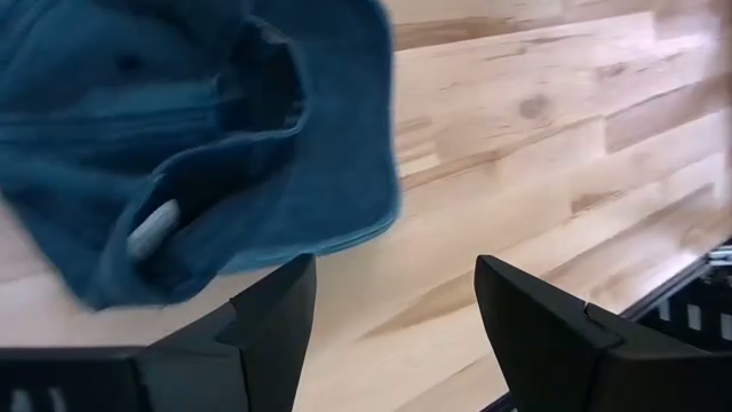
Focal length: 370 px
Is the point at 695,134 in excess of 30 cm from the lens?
yes
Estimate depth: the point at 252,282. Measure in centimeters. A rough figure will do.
24
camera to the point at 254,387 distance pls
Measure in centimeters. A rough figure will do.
6
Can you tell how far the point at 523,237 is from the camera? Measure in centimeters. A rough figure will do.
34
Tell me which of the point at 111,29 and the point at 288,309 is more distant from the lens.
point at 111,29
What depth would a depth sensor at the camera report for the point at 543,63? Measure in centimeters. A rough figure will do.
33
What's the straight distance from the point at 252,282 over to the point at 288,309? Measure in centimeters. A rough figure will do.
17
